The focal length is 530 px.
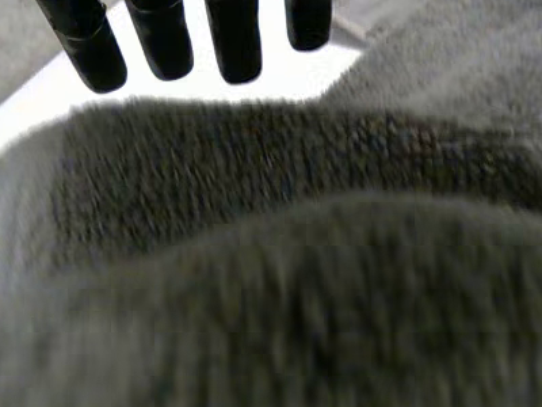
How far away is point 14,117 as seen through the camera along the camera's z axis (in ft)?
1.741

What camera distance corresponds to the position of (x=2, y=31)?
23.71 inches

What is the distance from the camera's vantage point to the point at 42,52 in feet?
2.083

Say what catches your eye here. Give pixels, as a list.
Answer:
- towel (328, 346)

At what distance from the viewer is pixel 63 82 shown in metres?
0.546

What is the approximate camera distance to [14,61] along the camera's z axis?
2.006ft

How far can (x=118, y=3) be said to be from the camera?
69.2cm
